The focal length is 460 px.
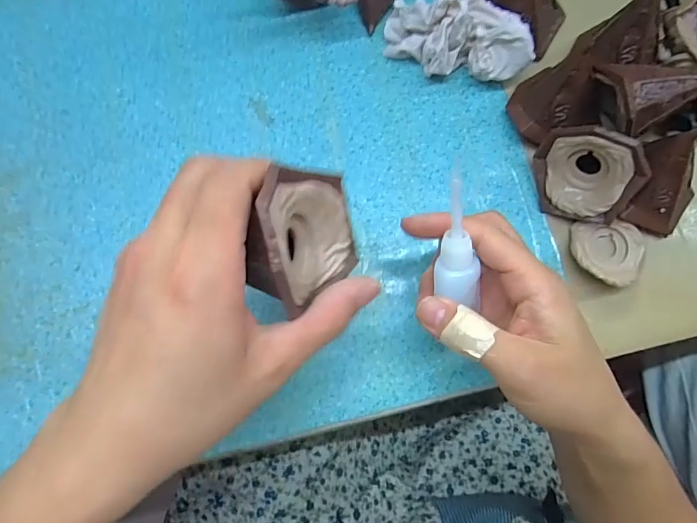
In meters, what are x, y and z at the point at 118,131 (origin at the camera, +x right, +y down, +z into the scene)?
(-0.164, -0.093, 0.331)

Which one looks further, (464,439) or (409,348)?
(464,439)

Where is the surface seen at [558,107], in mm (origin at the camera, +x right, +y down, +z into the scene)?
(139, -102, 300)

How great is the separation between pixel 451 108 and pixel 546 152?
7.6 centimetres

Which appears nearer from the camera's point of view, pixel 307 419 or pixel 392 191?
pixel 307 419

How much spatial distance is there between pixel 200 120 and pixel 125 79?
6.5cm

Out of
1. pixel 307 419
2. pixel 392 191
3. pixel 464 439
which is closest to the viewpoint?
pixel 307 419

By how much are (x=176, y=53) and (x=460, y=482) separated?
0.445 metres

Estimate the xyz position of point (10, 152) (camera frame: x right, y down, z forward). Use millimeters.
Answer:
(-236, -76, 327)

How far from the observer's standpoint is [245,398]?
0.177 m

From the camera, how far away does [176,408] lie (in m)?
0.162

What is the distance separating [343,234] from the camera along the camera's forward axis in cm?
21.9

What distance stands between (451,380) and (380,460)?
199mm

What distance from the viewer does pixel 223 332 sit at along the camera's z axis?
164mm

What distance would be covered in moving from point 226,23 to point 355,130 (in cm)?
13.2

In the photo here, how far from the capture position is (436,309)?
0.759 ft

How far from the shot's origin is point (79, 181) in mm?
322

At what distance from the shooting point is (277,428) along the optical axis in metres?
0.291

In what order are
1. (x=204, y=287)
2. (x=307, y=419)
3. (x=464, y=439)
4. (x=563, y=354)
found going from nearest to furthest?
(x=204, y=287)
(x=563, y=354)
(x=307, y=419)
(x=464, y=439)

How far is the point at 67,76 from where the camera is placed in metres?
0.340

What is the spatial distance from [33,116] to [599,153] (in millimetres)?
387

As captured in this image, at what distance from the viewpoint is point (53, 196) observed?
0.321 metres

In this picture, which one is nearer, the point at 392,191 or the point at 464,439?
the point at 392,191
